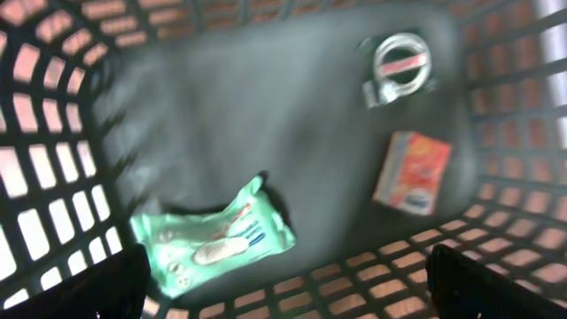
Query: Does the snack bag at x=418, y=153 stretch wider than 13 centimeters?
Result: no
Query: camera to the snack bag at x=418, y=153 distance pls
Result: 27.8 centimeters
